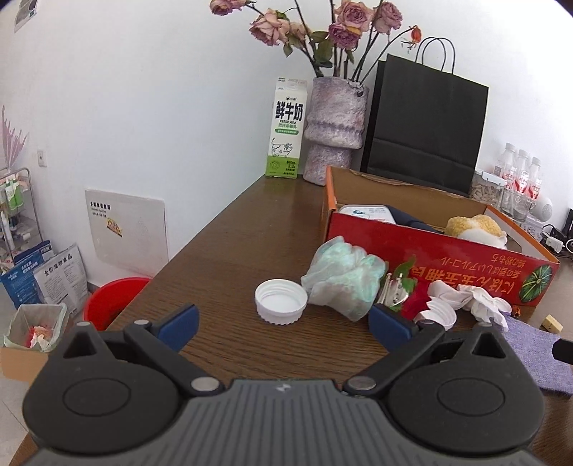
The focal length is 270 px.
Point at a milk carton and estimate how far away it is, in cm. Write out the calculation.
Location: (289, 110)
Edge pixels: (271, 126), (303, 130)
Size in the image = √((303 - 271)² + (130 - 126)²) = 32 px
Actual size ≈ 6.9 cm
Distance = focal length · actual size / size in the image = 270 · 6.9 / 32 = 58.2 cm
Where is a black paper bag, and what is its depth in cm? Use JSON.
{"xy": [426, 114], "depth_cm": 46.6}
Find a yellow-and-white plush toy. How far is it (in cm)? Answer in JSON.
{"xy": [480, 228], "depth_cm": 29.0}
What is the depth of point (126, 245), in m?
0.914
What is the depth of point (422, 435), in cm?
3.8
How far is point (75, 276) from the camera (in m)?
0.977
